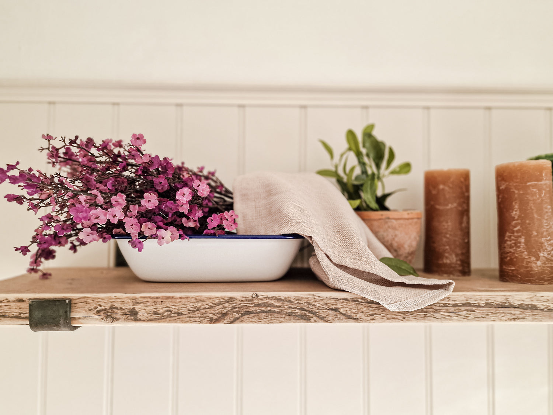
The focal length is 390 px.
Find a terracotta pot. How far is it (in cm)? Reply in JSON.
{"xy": [395, 230], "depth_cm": 55.9}
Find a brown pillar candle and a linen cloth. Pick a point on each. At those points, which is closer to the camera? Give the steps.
Brown pillar candle: at (447, 222), depth ≈ 57.3 cm
Linen cloth: at (329, 236), depth ≈ 49.7 cm
Depths: 49.7 < 57.3
Closer to the camera: linen cloth
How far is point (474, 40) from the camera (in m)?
0.67
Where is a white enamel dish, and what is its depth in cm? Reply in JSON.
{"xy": [213, 258], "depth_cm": 48.6}
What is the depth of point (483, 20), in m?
0.67
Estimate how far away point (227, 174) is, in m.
0.67
